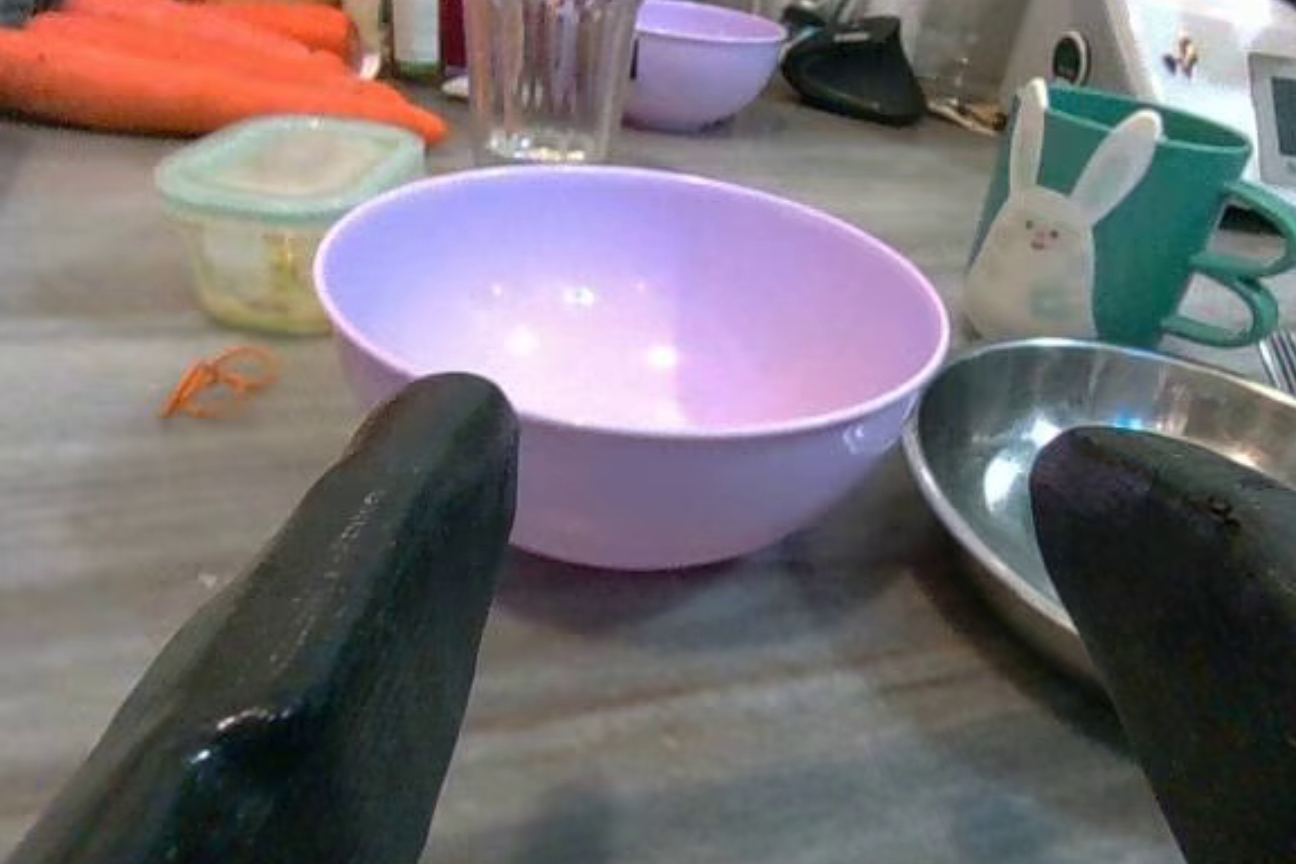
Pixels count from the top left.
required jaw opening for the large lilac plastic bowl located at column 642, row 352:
120 mm
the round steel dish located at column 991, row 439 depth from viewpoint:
254 mm
